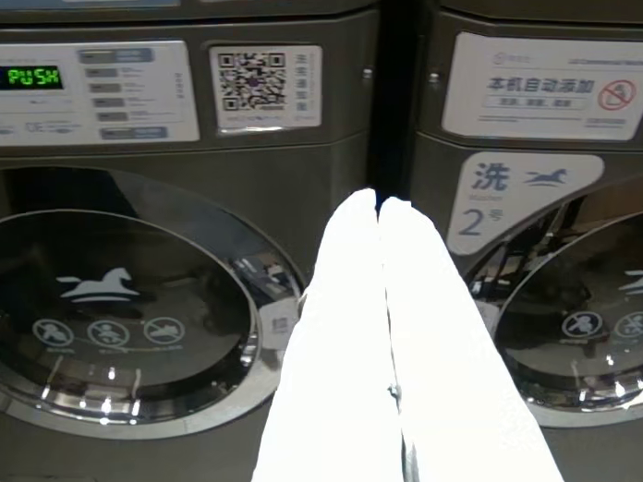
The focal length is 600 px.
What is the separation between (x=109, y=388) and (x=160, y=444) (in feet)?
0.54

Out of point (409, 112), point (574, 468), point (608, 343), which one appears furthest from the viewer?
point (574, 468)

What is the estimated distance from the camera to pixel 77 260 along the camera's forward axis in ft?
2.37

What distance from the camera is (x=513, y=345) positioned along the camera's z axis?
86.3cm

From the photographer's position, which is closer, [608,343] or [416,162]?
[416,162]

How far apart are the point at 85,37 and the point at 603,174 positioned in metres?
0.52

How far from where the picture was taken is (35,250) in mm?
713

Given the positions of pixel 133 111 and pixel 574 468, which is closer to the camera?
pixel 133 111

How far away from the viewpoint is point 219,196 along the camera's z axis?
2.120ft

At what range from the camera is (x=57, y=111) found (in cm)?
55.9

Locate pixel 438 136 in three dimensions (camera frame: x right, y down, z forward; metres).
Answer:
(0.119, -0.107, 0.621)

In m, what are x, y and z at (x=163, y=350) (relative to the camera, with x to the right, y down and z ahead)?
(-0.220, 0.153, 0.843)

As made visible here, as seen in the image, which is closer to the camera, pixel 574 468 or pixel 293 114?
pixel 293 114

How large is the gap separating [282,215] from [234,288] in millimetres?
137

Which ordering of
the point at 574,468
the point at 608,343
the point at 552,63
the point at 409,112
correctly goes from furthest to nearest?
1. the point at 574,468
2. the point at 608,343
3. the point at 409,112
4. the point at 552,63

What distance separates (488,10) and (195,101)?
271mm

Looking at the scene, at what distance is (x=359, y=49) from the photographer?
56.0 cm

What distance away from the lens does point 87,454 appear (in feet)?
3.36

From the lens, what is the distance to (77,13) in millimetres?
498

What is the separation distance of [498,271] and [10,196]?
565mm

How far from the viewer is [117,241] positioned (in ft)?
2.31

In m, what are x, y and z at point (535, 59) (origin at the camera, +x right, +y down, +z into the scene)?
(0.193, -0.164, 0.549)

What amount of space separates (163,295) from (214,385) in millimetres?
199
